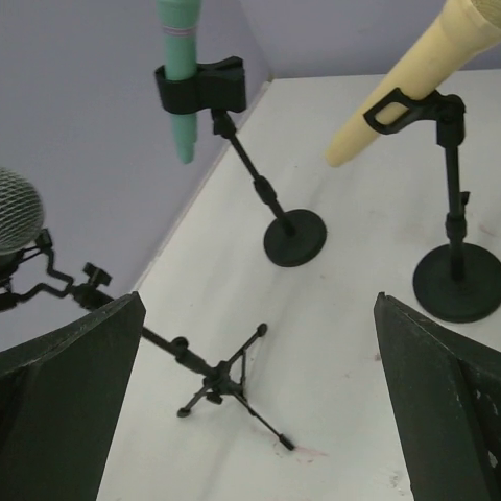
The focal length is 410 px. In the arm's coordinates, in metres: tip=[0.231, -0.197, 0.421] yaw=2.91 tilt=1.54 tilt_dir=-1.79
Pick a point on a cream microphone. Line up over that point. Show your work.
Cream microphone: at (468, 26)
Going straight down, the gripper lands at: (417, 480)
Error right in the picture: about 0.122 m
Error up in the picture: about 0.183 m
Picture right, in the arm's axes = (cos(yaw), sin(yaw)) = (cos(2.91), sin(2.91)) = (-0.973, 0.230)
Picture up, in the arm's axes = (-sin(yaw), cos(yaw)) = (-0.230, -0.973)
Move = error right * picture right + error up * picture up = 0.122 * (-0.973, 0.230) + 0.183 * (-0.230, -0.973) = (-0.161, -0.150) m
New position = tip + move = (0.231, -0.197) + (-0.161, -0.150) = (0.070, -0.347) m
Distance to move = sqrt((-0.161)^2 + (-0.150)^2) = 0.220 m
Lined up to begin with (within 0.02 m)? 0.220 >= 0.02, so no
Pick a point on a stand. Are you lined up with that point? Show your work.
Stand: at (458, 279)
Going straight down, the gripper lands at: (417, 480)
Error right in the picture: about 0.101 m
Error up in the picture: about 0.219 m
Picture right, in the arm's axes = (cos(yaw), sin(yaw)) = (cos(2.91), sin(2.91)) = (-0.973, 0.230)
Picture up, in the arm's axes = (-sin(yaw), cos(yaw)) = (-0.230, -0.973)
Move = error right * picture right + error up * picture up = 0.101 * (-0.973, 0.230) + 0.219 * (-0.230, -0.973) = (-0.149, -0.190) m
New position = tip + move = (0.231, -0.197) + (-0.149, -0.190) = (0.082, -0.387) m
Distance to move = sqrt((-0.149)^2 + (-0.190)^2) = 0.241 m
Lined up (within 0.02 m)? 0.241 >= 0.02, so no
